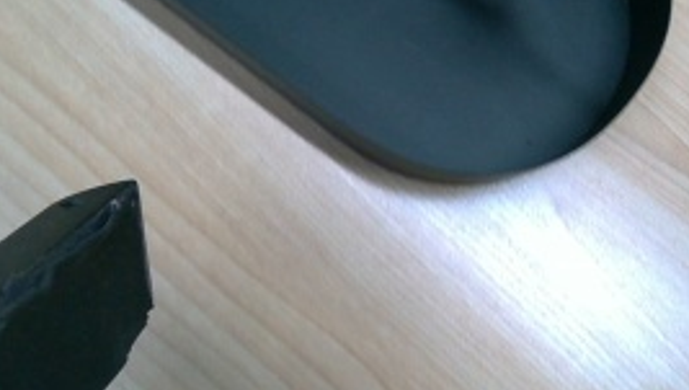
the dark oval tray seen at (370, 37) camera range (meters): 0.232
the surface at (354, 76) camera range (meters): 0.230
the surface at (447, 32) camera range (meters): 0.232
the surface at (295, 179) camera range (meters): 0.226
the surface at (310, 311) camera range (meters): 0.219
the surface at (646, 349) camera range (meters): 0.215
